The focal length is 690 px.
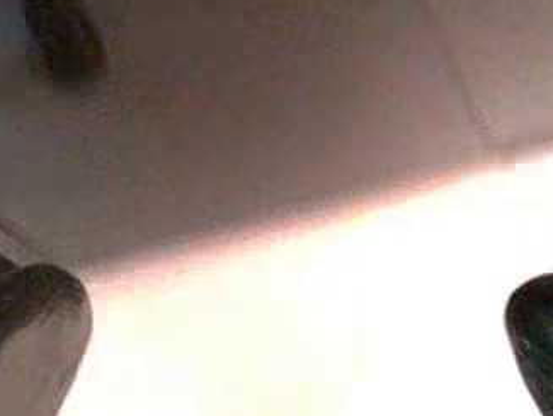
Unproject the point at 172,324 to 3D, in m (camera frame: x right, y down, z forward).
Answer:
(-0.098, 0.109, 0.637)

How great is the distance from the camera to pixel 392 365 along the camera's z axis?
63.7 cm

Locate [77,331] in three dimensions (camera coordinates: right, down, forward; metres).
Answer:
(-0.029, 0.018, 0.098)

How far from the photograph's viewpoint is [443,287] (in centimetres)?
67.2

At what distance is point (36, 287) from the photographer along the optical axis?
88 millimetres

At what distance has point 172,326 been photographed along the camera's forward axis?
2.086 ft

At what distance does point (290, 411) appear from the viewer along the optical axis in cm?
61.7

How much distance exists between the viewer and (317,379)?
628 mm

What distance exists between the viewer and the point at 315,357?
0.64 meters

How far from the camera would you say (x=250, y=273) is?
659mm

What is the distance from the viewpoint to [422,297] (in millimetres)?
663
